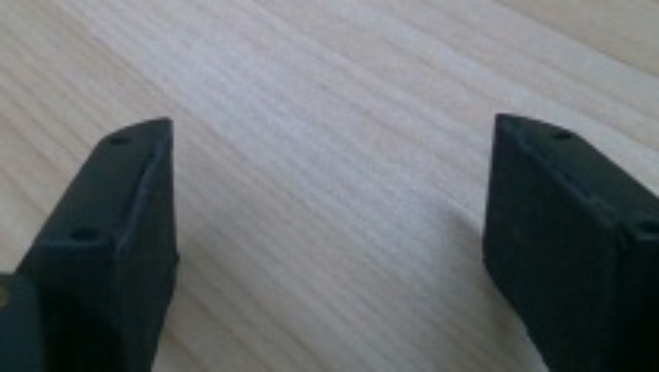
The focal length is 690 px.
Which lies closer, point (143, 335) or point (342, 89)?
point (143, 335)

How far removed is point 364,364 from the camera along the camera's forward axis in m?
0.10

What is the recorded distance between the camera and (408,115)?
122 mm

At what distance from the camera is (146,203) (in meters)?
0.07

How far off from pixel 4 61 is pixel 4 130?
0.051ft

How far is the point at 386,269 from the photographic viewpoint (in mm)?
109

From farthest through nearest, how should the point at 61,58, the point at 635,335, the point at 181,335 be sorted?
the point at 61,58 > the point at 181,335 > the point at 635,335

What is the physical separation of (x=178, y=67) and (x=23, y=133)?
1.17 inches

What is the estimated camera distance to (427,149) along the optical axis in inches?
4.70

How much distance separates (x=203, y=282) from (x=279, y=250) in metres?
0.01

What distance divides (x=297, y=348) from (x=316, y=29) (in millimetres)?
60

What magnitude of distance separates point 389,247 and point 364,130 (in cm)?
2.2

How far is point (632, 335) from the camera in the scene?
71 mm

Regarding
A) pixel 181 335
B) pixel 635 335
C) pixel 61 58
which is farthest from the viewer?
pixel 61 58

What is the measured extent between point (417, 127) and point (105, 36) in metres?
0.06

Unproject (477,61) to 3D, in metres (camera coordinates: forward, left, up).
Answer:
(0.128, -0.027, 0.023)

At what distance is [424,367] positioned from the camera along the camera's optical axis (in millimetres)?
103

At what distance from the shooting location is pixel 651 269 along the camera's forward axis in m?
0.07

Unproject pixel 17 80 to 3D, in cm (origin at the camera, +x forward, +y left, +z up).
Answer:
(12.0, 5.7, 1.9)

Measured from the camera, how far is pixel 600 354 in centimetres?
7.2

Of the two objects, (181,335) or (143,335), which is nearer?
(143,335)

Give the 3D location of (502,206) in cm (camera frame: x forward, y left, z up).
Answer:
(9.1, -2.2, -0.2)
